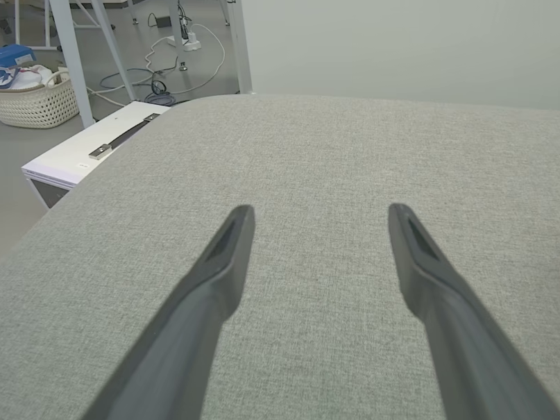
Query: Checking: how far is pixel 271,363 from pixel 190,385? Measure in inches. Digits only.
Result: 5.5
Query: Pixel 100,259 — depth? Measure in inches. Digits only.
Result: 10.5
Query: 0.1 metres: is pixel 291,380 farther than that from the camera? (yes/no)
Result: Yes.
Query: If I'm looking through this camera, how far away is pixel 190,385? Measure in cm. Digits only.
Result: 6.8
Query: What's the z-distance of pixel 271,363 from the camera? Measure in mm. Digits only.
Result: 195
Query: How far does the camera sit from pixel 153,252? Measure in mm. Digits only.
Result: 264
